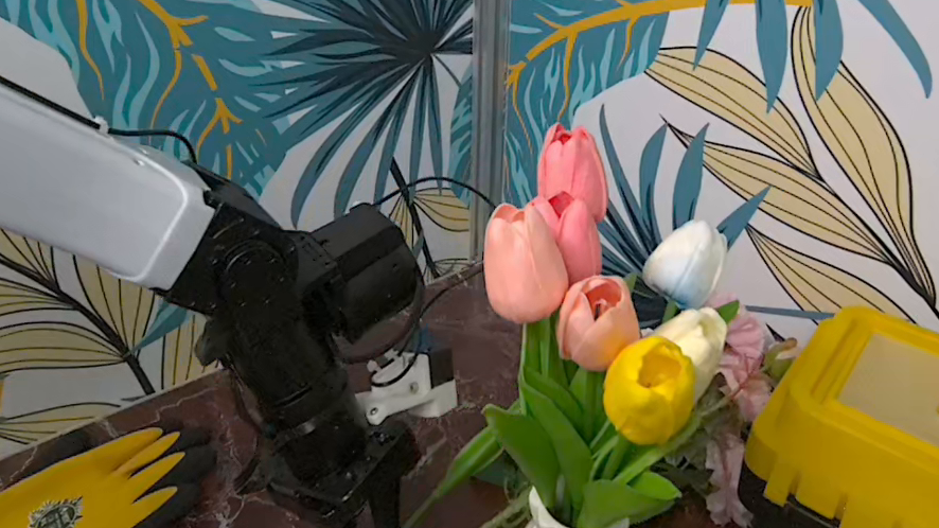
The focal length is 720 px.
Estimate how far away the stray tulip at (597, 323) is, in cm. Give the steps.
Physical size ~ 3.2 cm
Edges: (557, 323), (638, 323)
Apparent size = 638 - 557 = 81 px
Depth = focal length * physical size / apparent size = 720 * 3.2 / 81 = 28.4 cm
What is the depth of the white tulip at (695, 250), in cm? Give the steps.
Physical size ~ 3.9 cm
Edges: (668, 296), (711, 224)
Apparent size = sqrt((711 - 668)**2 + (296 - 224)**2) = 84 px
Depth = focal length * physical size / apparent size = 720 * 3.9 / 84 = 33.4 cm
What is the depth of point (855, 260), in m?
0.62
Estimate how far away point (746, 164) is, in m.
0.68
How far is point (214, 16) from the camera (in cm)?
69.4
